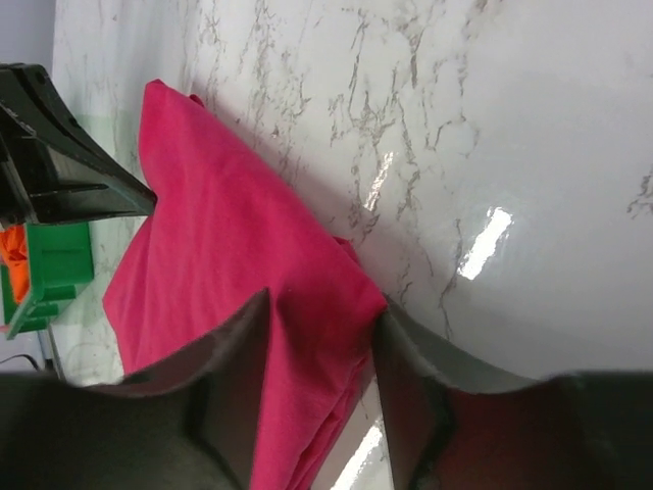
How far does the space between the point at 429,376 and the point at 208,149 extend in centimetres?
17.1

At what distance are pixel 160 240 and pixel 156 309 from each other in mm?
45

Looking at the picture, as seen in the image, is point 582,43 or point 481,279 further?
point 481,279

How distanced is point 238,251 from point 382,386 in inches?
3.64

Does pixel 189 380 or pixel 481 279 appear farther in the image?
pixel 481 279

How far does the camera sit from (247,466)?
0.101m

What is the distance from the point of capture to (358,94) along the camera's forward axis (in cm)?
15.7

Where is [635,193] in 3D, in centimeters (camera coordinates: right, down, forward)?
(7.5, -1.3, 9.5)

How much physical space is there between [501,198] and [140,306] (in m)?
0.249

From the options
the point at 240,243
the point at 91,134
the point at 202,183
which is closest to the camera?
the point at 240,243

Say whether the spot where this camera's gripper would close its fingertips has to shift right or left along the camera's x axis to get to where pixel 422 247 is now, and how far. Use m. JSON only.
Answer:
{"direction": "right", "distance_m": 0.036}

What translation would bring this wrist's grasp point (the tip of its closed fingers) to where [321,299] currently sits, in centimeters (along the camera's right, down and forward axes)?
(0.1, -0.2, -0.5)

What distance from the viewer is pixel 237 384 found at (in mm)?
88

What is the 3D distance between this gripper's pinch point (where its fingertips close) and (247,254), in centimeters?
4.6

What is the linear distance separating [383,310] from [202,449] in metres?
0.074

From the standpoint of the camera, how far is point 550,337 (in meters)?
0.110

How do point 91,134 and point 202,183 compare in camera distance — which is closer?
point 202,183

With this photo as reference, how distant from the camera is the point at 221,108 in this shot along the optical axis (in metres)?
0.235

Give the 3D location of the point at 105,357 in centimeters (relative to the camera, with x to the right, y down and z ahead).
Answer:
(-24.5, 12.5, 44.1)

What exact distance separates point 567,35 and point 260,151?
143 millimetres

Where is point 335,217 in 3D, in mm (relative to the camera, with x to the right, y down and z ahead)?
(4, -12, 170)

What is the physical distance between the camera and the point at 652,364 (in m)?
0.094

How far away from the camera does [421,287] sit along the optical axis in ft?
0.458

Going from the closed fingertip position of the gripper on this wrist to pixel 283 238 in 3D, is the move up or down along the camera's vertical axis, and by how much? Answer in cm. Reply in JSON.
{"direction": "up", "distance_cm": 2.4}

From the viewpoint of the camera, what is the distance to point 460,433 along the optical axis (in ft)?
0.174

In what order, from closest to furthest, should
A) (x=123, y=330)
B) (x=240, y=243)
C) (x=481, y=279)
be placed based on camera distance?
(x=481, y=279) → (x=240, y=243) → (x=123, y=330)

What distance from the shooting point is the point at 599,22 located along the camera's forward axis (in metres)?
0.099
